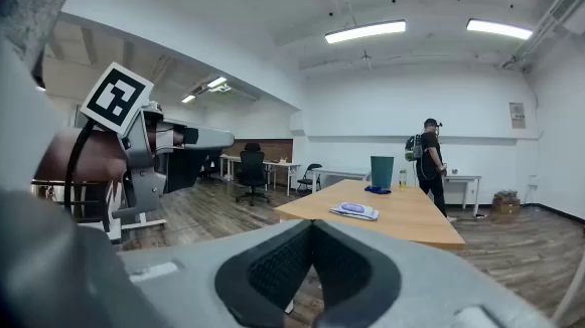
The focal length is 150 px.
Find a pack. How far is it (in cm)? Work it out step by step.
Pixel: (353, 210)
Opposite edges: (335, 207), (378, 215)
Apparent size = sqrt((378 - 335)**2 + (215 - 207)**2) = 44 px
Real size ~ 20.1 cm
Depth = focal length * real size / apparent size = 150 * 20.1 / 44 = 68.5 cm
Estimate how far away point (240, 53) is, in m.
2.030
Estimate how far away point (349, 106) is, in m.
3.402
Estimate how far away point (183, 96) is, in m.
4.588
